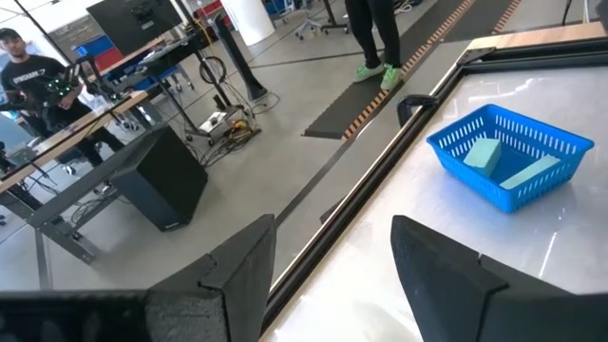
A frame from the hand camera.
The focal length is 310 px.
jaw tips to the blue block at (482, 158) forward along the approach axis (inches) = 12.0
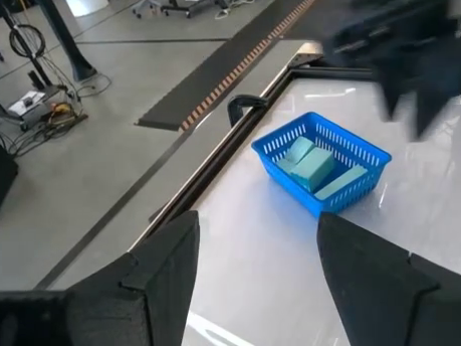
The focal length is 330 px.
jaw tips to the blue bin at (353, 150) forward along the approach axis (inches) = 12.8
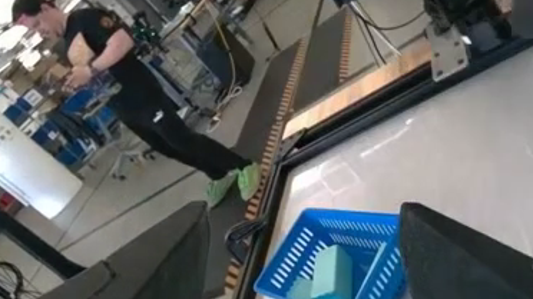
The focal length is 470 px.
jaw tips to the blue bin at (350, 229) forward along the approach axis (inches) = 13.6
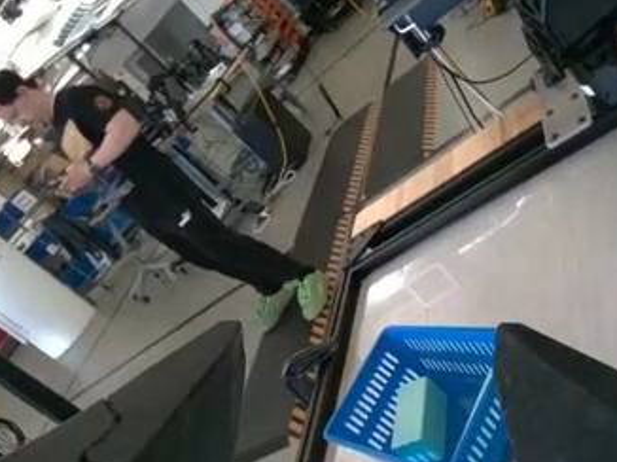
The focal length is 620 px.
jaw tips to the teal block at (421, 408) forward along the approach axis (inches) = 12.3
